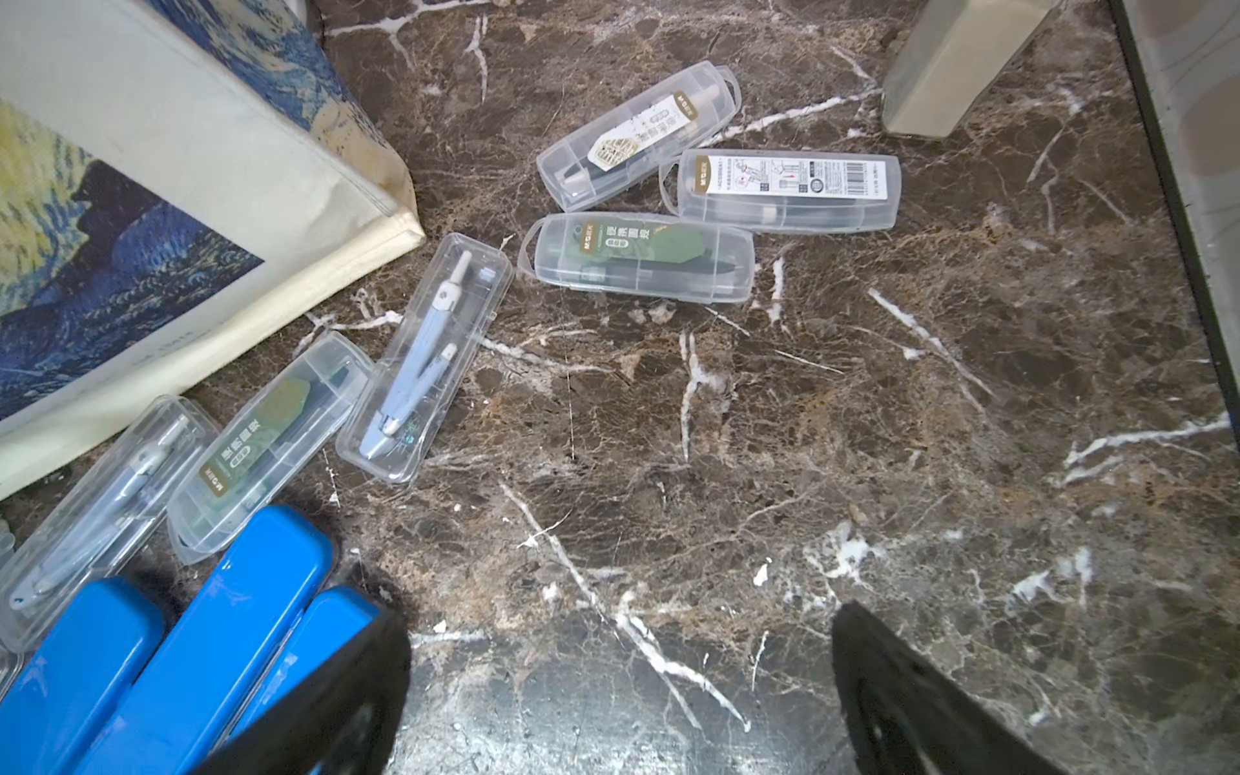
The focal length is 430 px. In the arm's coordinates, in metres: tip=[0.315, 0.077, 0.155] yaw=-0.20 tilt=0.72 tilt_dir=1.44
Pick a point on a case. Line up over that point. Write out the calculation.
Case: pixel (639, 135)
Where the gripper would land: (636, 557)
Offset right in the picture: about 0.004 m
Offset up in the picture: about 0.230 m
Picture right, in the arm's axes = (cos(yaw), sin(yaw)) = (cos(-0.20), sin(-0.20)) = (0.980, -0.199)
Picture up, in the arm's axes = (-sin(yaw), cos(yaw)) = (0.199, 0.980)
Move = offset right * picture right + offset up * picture up = 0.004 * (0.980, -0.199) + 0.230 * (0.199, 0.980) = (0.050, 0.225) m
New position = tip + move = (0.315, 0.077) + (0.050, 0.225) = (0.365, 0.302) m
Distance to move = sqrt(0.050^2 + 0.225^2) = 0.230 m
Lined up to begin with (within 0.02 m)? 0.230 >= 0.02, so no
